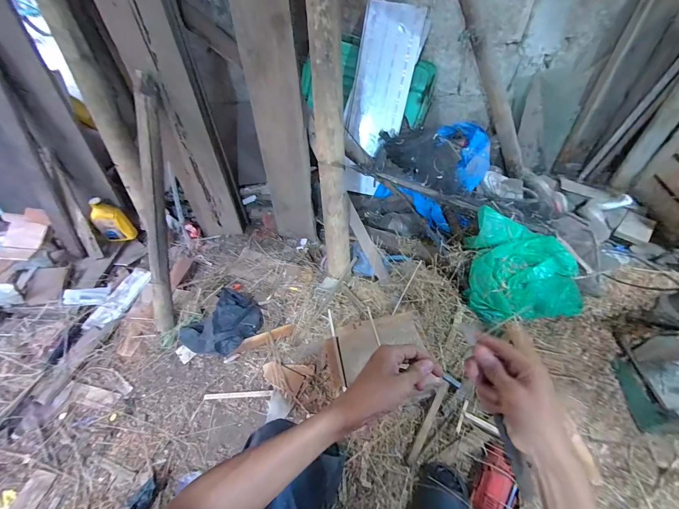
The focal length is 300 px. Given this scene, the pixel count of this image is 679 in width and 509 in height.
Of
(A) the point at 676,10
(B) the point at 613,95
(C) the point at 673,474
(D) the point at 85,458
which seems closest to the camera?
(C) the point at 673,474

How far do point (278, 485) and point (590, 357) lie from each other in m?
0.934

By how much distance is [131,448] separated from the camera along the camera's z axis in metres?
0.813

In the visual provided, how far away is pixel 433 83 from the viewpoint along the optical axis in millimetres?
1271

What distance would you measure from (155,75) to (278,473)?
1120mm

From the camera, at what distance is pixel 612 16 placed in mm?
1094

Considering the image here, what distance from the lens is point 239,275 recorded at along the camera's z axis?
1165 mm

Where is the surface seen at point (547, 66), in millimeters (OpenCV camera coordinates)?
(842, -761, 1219)

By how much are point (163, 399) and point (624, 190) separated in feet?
6.592

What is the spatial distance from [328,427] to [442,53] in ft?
4.574

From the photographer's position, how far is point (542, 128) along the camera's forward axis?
1.318 meters

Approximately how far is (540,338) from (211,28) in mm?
1558

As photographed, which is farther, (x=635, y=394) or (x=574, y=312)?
(x=574, y=312)

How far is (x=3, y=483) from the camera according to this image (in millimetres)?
767

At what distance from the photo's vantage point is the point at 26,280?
112.7cm

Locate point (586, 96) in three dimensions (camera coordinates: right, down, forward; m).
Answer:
(1.021, -0.656, 1.249)

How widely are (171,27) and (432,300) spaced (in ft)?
3.734

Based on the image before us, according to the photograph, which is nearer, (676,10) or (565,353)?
(565,353)

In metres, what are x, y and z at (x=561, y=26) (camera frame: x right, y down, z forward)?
(0.832, -0.856, 1.131)

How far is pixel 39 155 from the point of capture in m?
1.092

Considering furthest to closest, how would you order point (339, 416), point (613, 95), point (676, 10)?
1. point (613, 95)
2. point (676, 10)
3. point (339, 416)

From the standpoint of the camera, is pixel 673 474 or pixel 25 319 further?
pixel 25 319

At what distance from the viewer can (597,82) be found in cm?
120.2
